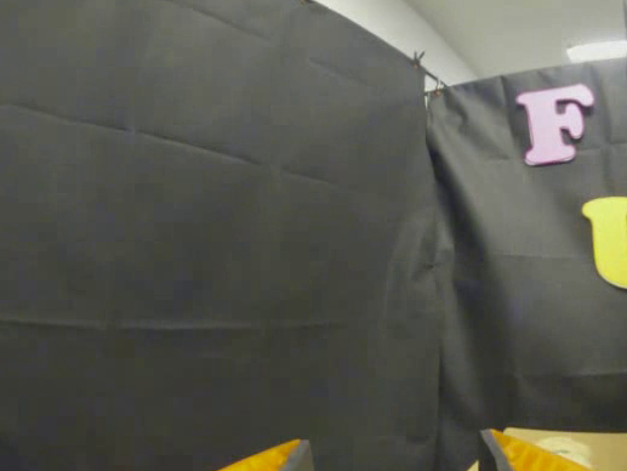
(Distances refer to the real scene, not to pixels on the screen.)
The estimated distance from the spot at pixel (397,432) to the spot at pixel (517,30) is 323.8 cm.
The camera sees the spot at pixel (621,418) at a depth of 73.1 cm.
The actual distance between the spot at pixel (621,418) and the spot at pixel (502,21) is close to 307.6 cm.
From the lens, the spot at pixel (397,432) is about 98.3 cm away.
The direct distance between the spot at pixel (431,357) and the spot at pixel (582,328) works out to 48.7 cm.
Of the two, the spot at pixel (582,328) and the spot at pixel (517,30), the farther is the spot at pixel (517,30).
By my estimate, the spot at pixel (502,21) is 235.3 cm from the camera.
